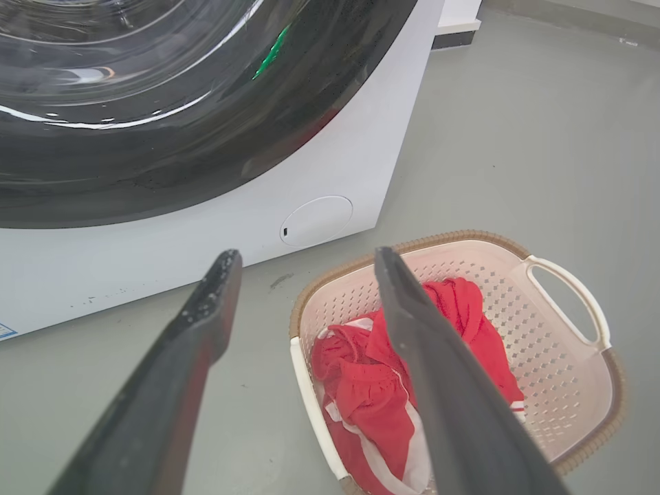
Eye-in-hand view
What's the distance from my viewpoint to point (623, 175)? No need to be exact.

Roughly 29 inches.

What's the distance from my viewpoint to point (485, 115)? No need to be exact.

Roughly 33 inches.

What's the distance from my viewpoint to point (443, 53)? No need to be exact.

Roughly 41 inches.

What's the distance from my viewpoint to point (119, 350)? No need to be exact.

Roughly 18 inches.

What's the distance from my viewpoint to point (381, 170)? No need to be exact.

Roughly 19 inches.

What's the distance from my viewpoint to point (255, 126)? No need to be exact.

Roughly 11 inches.

